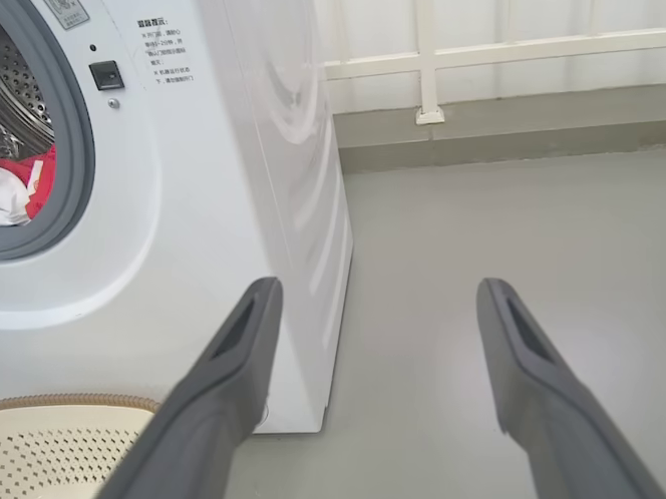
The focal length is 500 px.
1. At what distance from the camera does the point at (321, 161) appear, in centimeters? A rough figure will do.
71cm.
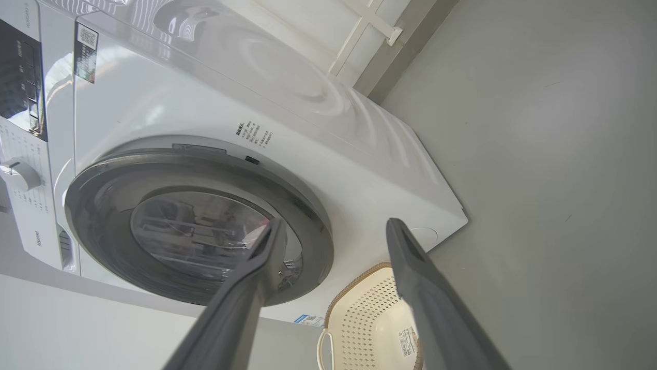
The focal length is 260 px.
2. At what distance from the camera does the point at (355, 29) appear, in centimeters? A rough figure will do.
110cm.
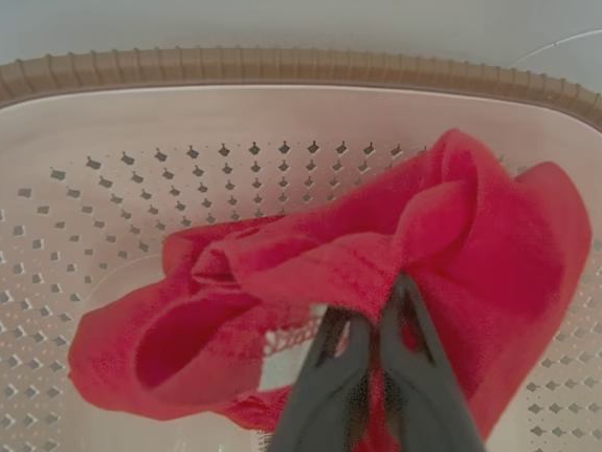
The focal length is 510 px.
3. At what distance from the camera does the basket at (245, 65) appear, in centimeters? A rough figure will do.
21cm.
